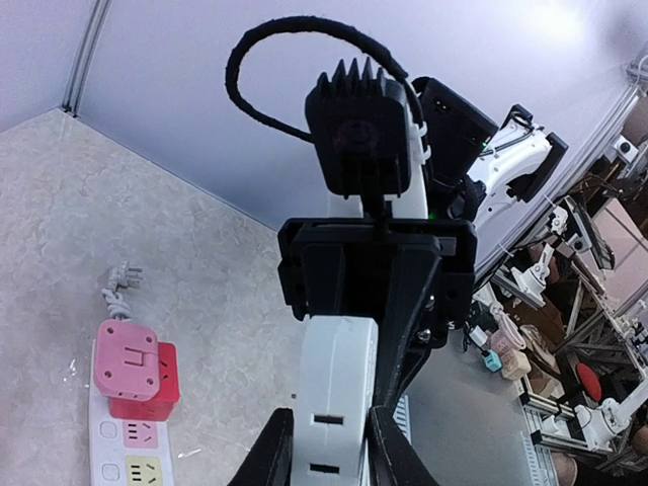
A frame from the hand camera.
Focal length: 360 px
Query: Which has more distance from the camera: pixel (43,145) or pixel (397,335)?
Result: Probably pixel (43,145).
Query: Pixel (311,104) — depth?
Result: The camera is 11.5 cm from pixel (311,104).
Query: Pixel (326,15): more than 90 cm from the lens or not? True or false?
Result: False
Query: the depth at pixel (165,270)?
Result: Roughly 47.3 cm.
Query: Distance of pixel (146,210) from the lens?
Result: About 53.7 cm.
